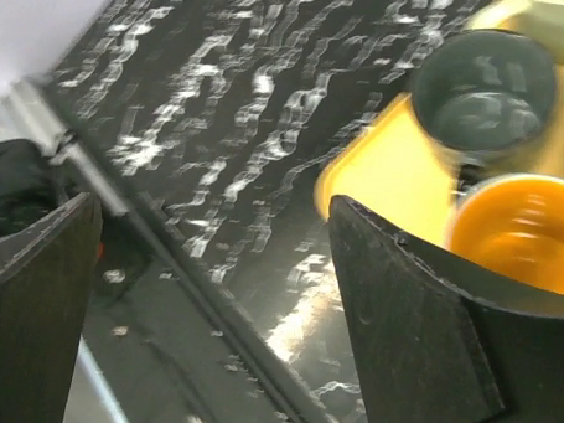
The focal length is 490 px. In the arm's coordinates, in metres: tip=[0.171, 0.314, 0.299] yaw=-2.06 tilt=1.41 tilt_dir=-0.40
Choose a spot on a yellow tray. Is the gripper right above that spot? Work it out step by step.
Yellow tray: pixel (389, 169)
Where the gripper would land: (414, 327)
Offset right in the image ~ 0.006 m, after correcting for the viewing angle (in raw pixels, the point is left of the landing spot)
Offset up in the image ~ 0.125 m
Image right, in the arm's axes = (cos(yaw), sin(yaw)) = (cos(-2.06), sin(-2.06)) = (-0.470, -0.883)
Image up, in the arm's axes = (-sin(yaw), cos(yaw)) = (0.883, -0.470)
Move = offset right * image right + offset up * image up = 0.006 * (-0.470, -0.883) + 0.125 * (0.883, -0.470) = (0.108, -0.064) m
New position = tip + move = (0.171, 0.314) + (0.108, -0.064) = (0.279, 0.250) m
Length of the move = sqrt(0.108**2 + (-0.064)**2) = 0.126 m
Lined up (within 0.02 m)? 0.126 >= 0.02, so no
